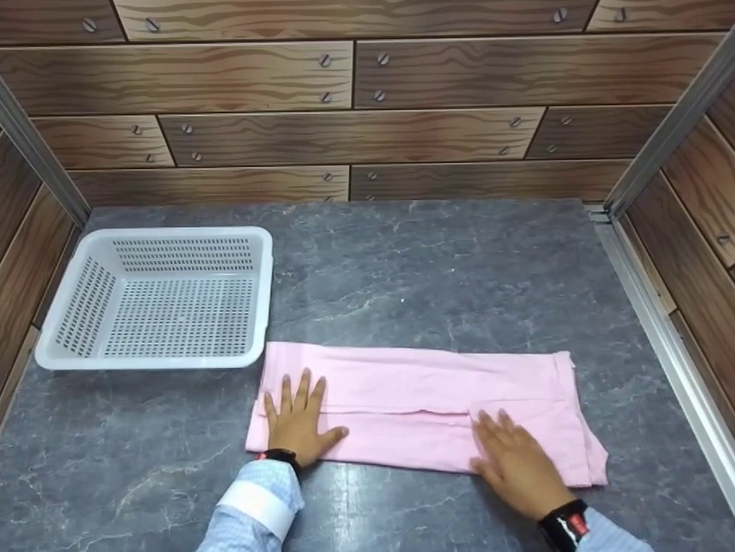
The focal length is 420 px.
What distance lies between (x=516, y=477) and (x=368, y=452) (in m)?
0.207

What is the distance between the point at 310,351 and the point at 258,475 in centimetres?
24.7

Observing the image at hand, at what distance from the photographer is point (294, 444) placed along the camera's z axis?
59.1 centimetres

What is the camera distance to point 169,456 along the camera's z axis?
0.632 m

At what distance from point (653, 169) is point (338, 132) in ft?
2.106

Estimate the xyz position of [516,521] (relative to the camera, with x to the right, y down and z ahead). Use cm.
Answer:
(20.8, 34.5, 62.5)

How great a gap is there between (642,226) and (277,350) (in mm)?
811

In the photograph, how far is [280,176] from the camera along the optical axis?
34.22 inches

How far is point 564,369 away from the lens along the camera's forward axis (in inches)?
28.84

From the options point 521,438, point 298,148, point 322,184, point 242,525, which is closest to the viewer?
point 242,525

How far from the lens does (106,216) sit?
880mm

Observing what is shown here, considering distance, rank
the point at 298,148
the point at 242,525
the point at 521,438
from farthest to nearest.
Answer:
the point at 298,148 > the point at 521,438 > the point at 242,525

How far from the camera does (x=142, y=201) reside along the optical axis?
0.897 meters

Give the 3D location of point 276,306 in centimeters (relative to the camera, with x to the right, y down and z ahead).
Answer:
(-17.3, 5.8, 79.1)

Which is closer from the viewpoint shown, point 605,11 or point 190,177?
point 605,11

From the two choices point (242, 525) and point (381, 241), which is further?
point (381, 241)

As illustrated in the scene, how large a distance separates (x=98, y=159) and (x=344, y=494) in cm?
76.4

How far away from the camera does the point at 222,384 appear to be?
70.1cm

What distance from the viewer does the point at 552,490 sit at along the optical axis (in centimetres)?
55.3

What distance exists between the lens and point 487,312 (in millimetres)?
810

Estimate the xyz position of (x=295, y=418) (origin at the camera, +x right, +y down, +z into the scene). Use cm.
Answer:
(-11.0, 21.7, 64.2)

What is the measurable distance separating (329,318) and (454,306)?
0.235m

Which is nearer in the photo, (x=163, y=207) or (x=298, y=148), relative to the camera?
(x=298, y=148)
